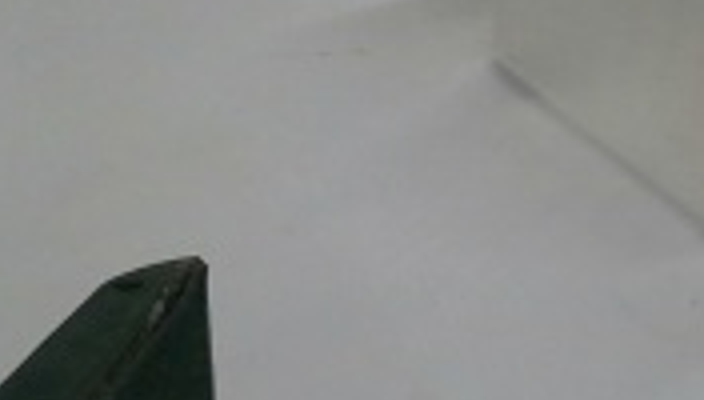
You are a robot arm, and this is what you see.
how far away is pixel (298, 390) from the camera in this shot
0.213 meters, roughly.
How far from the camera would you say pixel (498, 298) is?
It's roughly 0.234 meters from the lens.
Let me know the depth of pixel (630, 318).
0.227 meters, roughly.
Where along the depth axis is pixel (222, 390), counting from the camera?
The camera is 0.214 meters from pixel (222, 390).
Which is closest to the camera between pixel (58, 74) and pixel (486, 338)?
Should be pixel (486, 338).
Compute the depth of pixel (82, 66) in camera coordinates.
Maybe 0.322 meters.
